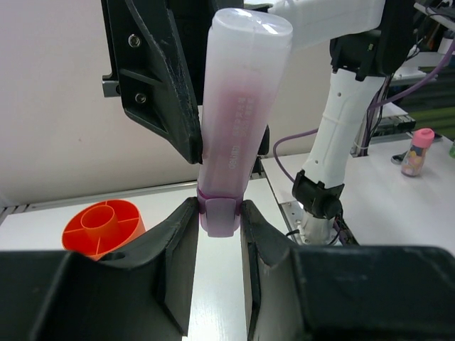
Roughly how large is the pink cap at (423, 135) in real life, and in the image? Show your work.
Actual size ~ 4.9 cm
Edge pixels: (420, 147), (426, 127)
Size in pixels = sqrt((426 - 420)**2 + (147 - 127)**2) = 21 px
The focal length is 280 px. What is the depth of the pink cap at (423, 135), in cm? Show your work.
Depth = focal length * actual size / size in pixels = 280 * 4.9 / 21 = 65.3 cm
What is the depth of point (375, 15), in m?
0.331
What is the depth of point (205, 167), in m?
0.124
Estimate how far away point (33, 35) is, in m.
0.564
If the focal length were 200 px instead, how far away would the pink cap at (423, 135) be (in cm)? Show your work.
Depth = focal length * actual size / size in pixels = 200 * 4.9 / 21 = 46.7 cm
